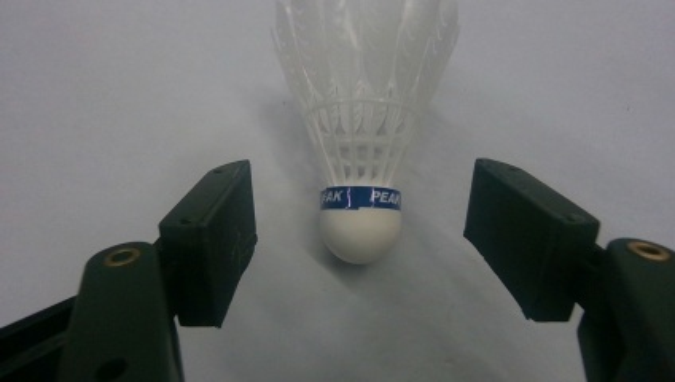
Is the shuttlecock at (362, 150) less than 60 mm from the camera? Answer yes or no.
No
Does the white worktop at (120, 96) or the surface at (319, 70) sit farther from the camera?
The white worktop at (120, 96)
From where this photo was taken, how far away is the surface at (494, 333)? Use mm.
112 mm
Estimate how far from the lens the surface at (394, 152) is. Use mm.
106 mm
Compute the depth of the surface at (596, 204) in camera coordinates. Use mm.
130 mm
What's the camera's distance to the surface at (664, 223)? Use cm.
13 cm
